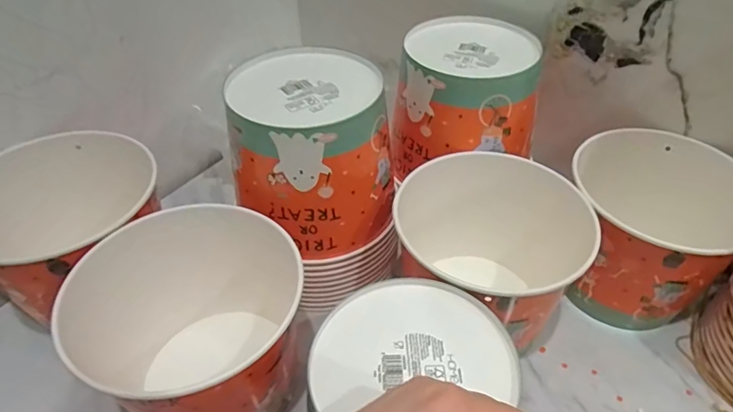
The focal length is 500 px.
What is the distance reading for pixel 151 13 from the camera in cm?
51.8

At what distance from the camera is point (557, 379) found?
1.431ft

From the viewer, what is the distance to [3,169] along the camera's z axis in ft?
1.50

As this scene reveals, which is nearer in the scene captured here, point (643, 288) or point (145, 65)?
point (643, 288)

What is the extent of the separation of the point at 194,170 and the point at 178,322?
9.64 inches

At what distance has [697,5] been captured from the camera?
41.5 centimetres

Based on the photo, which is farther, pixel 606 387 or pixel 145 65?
pixel 145 65

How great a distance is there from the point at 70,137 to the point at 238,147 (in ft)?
0.66

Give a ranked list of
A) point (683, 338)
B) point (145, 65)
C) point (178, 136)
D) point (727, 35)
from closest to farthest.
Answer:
point (727, 35) → point (683, 338) → point (145, 65) → point (178, 136)

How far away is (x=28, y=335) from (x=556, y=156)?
0.56 m

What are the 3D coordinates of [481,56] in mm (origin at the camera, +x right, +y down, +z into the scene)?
(110, -142, 471)

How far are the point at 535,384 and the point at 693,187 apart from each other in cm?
24.8

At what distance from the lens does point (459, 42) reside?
486 mm

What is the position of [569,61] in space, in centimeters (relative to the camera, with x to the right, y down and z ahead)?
(20.9, -14.8, 50.5)

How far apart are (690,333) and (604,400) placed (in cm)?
12.2

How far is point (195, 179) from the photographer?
0.64 m

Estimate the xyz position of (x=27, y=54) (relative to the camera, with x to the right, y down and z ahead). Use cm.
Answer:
(-28.7, -12.8, 43.6)

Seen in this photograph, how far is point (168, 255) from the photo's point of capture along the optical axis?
1.386 ft

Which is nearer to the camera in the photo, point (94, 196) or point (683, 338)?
point (683, 338)

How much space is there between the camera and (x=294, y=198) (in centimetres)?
40.5

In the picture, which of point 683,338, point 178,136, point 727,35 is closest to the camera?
point 727,35

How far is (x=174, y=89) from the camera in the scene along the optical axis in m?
0.58

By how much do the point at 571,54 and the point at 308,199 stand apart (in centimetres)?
31.1
